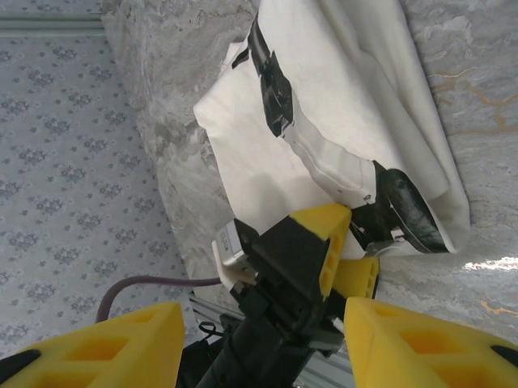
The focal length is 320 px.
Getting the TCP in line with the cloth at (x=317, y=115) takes 3.8 cm right and 3.0 cm up.
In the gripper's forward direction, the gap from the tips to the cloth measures 14.4 cm.
